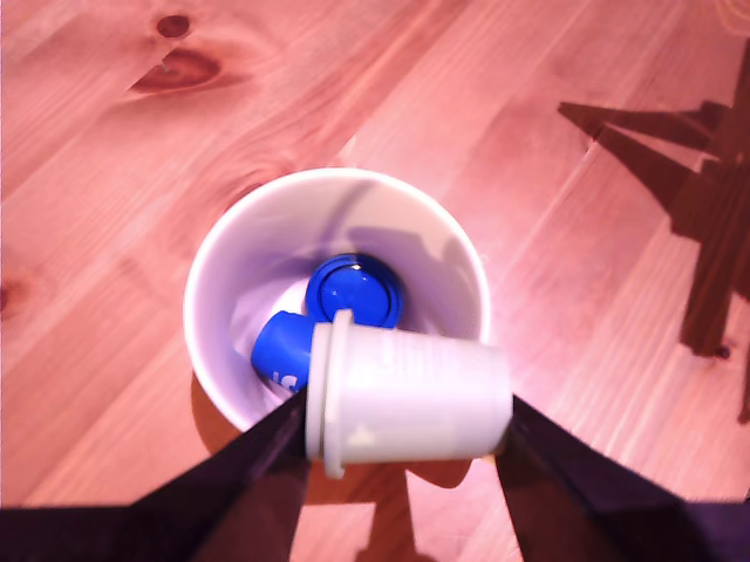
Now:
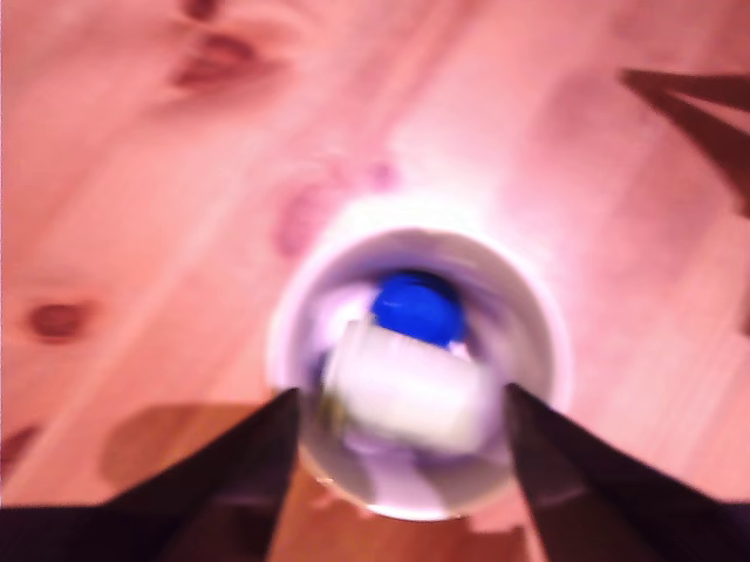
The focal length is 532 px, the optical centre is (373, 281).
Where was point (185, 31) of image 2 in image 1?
[156, 46]
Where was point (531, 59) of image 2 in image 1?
[474, 88]
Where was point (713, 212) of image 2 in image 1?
[647, 231]
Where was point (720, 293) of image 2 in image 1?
[657, 306]
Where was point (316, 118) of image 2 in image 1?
[271, 126]
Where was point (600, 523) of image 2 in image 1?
on the gripper
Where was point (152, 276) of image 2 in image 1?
[91, 261]
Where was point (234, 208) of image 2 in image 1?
[183, 201]
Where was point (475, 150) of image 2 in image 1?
[420, 163]
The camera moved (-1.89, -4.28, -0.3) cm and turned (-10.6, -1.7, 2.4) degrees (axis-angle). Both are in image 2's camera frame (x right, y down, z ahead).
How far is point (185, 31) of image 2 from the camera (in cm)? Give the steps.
In image 1: (156, 46)
Lens distortion: small
With the camera's turn undone = (156, 46) rotated by (10.6, 1.7, -2.4) degrees = (140, -69)
Shift in y = -69 - 31 = -100 px
Pixels from centre = -69 - 281 = -350 px
Depth = (focal length · move down - pixels from centre · move ahead) / shift = (532 · (-4.28) - (-350) · (-0.3)) / (-100) = (-2276.96 - 105) / (-100) = -2381.96 / (-100) = 23.8 cm
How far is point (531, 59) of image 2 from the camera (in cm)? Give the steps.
In image 1: (474, 88)
Lens distortion: small
With the camera's turn undone = (474, 88) rotated by (10.6, 1.7, -2.4) degrees = (489, -40)
Shift in y = -40 - 59 = -99 px
Pixels from centre = -40 - 281 = -321 px
Depth = (focal length · move down - pixels from centre · move ahead) / shift = (532 · (-4.28) - (-321) · (-0.3)) / (-99) = (-2276.96 - 96.3) / (-99) = -2373.26 / (-99) = 24.0 cm
